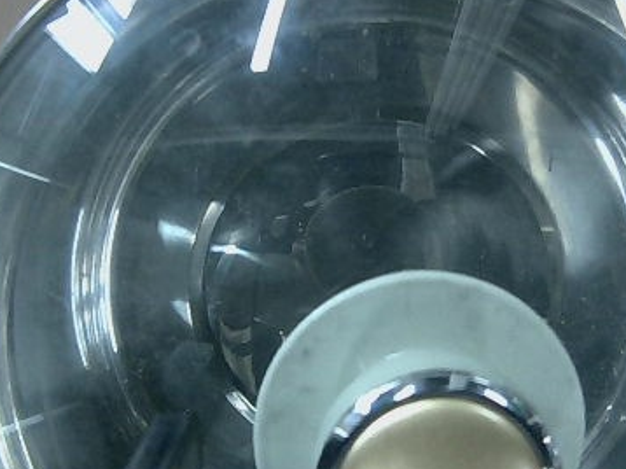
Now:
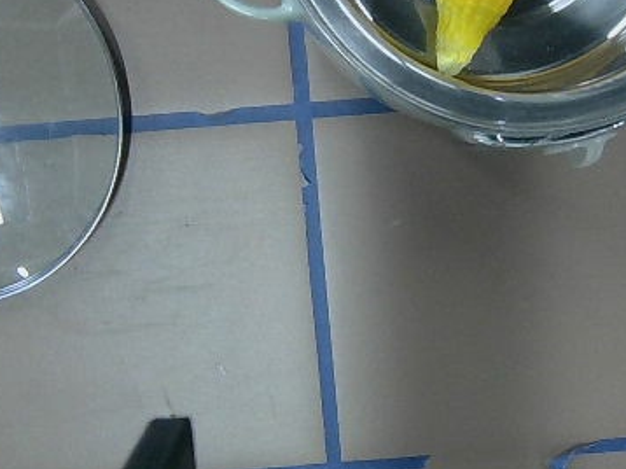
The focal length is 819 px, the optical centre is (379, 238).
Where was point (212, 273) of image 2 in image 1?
out of view
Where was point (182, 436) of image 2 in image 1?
on the gripper
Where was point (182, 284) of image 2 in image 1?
out of view
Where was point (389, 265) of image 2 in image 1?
out of view
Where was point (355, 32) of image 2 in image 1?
out of view
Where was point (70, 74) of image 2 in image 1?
out of view
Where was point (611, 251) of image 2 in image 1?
out of view
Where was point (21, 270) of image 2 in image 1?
out of view
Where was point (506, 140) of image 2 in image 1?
out of view
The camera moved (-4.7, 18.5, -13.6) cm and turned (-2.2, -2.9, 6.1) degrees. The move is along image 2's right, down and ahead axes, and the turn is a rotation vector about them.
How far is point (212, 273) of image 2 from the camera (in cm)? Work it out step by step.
Same point in image 1: out of view, so can't triangulate
Estimated depth ≈ 51.0 cm
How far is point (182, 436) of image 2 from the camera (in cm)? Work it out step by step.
Same point in image 1: it moves with the camera, so can't triangulate
Estimated depth ≈ 13.5 cm
